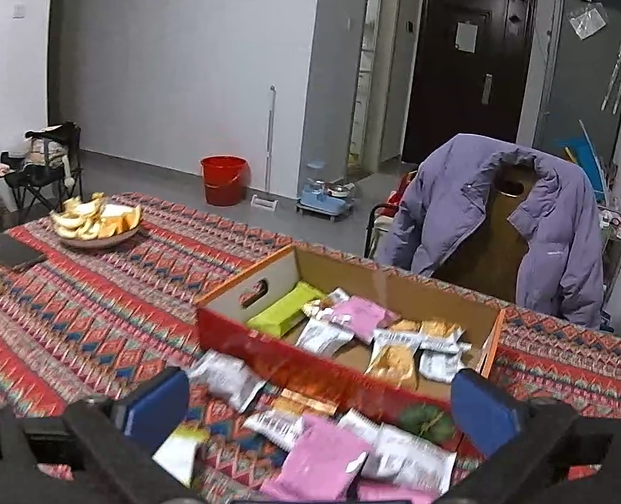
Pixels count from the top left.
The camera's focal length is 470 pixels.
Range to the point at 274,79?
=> Approximately 2.95m
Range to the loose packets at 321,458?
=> Approximately 0.38m
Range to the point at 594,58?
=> Approximately 2.35m
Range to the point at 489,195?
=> Approximately 1.27m
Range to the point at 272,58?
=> Approximately 2.91m
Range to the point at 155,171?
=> Approximately 3.70m
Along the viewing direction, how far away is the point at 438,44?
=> Approximately 4.38m
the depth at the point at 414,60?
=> Approximately 4.54m
